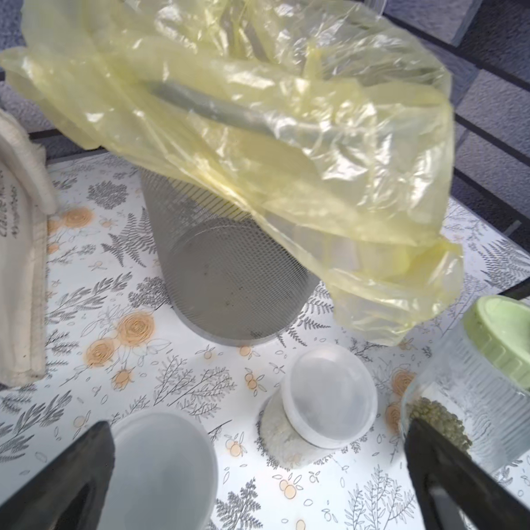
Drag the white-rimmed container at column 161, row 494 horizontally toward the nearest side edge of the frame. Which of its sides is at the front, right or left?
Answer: left
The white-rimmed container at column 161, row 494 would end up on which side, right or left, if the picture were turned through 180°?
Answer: right
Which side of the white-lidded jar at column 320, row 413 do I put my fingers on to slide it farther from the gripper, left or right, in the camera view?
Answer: left
